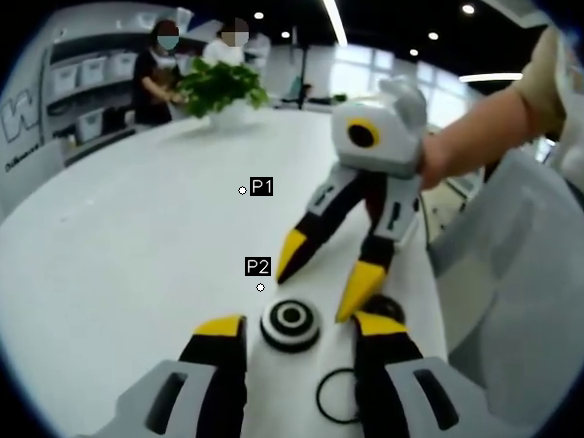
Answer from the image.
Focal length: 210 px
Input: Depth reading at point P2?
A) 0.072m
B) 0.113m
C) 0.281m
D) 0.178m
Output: D
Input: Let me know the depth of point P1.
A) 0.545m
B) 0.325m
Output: B
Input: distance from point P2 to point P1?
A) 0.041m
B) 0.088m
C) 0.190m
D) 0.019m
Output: C
